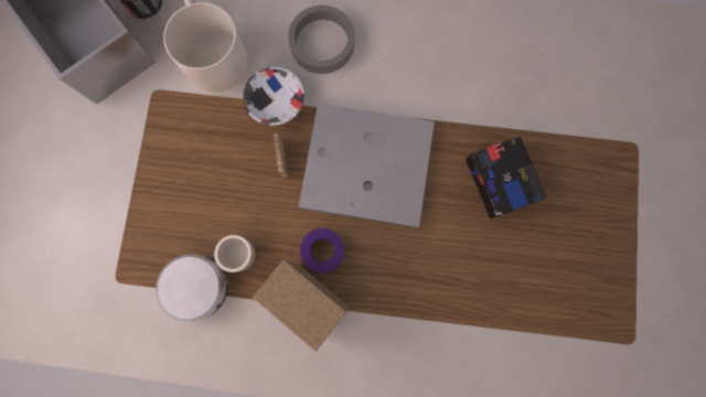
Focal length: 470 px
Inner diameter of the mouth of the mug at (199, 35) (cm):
8.9cm
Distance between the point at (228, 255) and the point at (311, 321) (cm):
18.6cm
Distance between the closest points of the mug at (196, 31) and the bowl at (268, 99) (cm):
2.0cm
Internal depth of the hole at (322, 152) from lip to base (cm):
0.5cm
